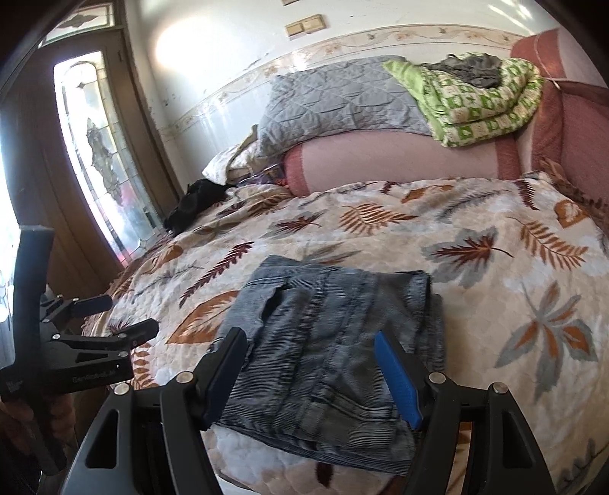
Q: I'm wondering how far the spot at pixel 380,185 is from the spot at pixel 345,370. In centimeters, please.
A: 56.8
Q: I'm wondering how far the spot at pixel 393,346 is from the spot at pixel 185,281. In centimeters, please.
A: 47.8
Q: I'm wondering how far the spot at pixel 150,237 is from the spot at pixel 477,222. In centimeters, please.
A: 146.1
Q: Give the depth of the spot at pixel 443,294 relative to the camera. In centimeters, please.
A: 25.4
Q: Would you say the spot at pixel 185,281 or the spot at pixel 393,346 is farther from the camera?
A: spot at pixel 185,281
